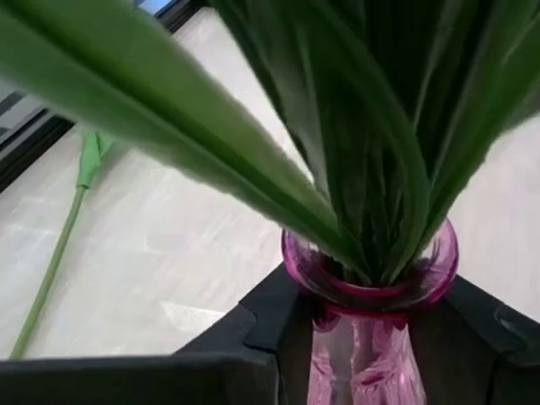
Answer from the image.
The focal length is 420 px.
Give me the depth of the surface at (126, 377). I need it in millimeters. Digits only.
37
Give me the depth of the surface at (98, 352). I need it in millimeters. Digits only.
203
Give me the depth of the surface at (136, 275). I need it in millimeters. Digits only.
227
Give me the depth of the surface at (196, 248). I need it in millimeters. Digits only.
235
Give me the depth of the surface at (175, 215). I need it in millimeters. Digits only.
251
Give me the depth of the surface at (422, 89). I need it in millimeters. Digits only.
59
